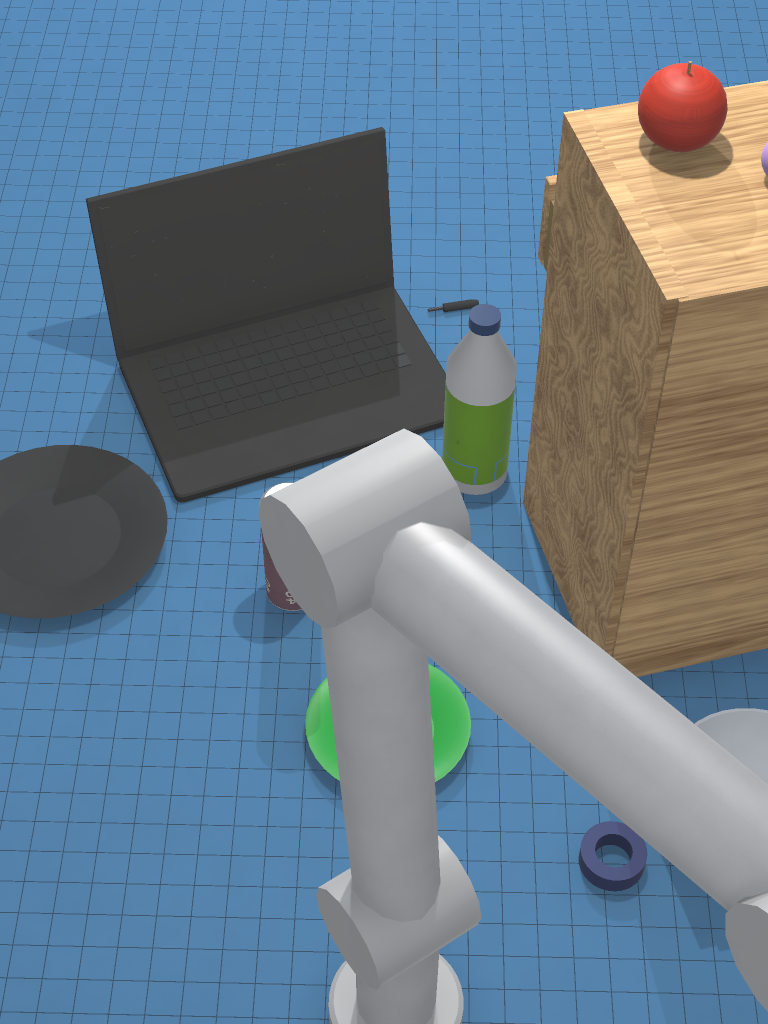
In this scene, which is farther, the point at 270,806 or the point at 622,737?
the point at 270,806

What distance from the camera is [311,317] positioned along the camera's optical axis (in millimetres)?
1858

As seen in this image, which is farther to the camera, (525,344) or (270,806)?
(525,344)

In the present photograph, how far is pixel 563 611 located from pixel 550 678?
0.759 metres

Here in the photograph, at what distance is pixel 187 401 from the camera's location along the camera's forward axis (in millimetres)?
1773

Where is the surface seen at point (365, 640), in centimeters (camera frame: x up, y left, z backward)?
(-7.3, 1.0, -94.9)

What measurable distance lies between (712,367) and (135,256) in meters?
0.718

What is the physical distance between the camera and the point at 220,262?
70.29 inches

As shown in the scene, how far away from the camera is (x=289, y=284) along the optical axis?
183.6cm

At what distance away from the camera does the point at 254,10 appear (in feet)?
7.438

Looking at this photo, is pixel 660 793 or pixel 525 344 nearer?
pixel 660 793

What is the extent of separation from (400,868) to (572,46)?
141.6 centimetres

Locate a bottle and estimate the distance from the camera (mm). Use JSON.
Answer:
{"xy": [479, 405], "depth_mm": 1606}

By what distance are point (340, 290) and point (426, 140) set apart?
322 millimetres

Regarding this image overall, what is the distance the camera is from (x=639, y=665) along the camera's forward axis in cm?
154.6

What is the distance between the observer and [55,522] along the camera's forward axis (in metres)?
1.674

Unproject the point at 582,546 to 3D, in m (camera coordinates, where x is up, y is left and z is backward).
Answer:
(-0.031, -0.180, -1.521)

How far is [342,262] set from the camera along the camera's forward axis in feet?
6.052

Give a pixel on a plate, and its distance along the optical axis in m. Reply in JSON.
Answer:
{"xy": [74, 529], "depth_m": 1.668}
